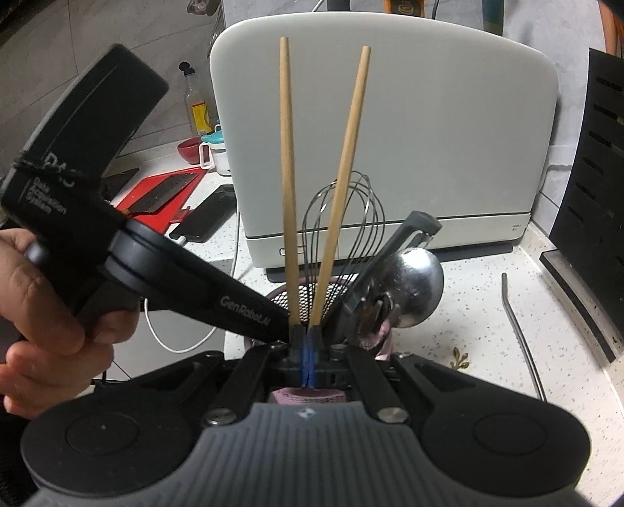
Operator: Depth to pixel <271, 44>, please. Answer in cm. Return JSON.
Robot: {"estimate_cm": 17.9}
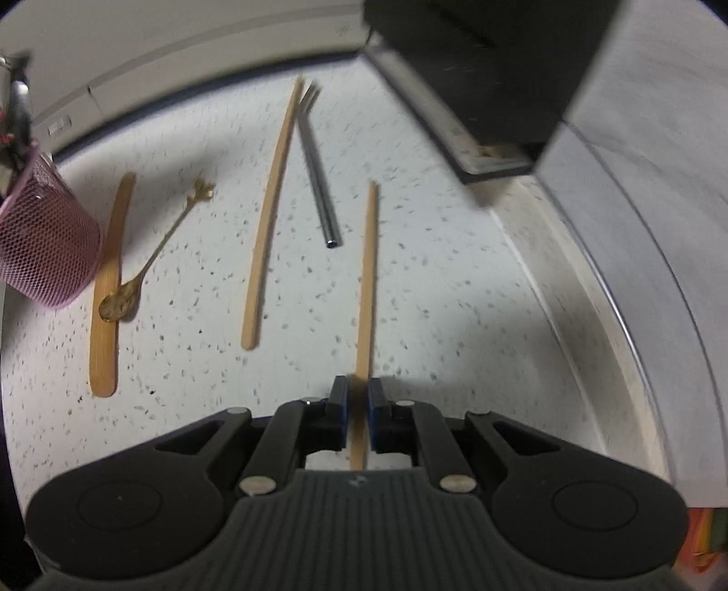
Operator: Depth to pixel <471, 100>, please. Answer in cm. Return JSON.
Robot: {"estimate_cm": 13.4}
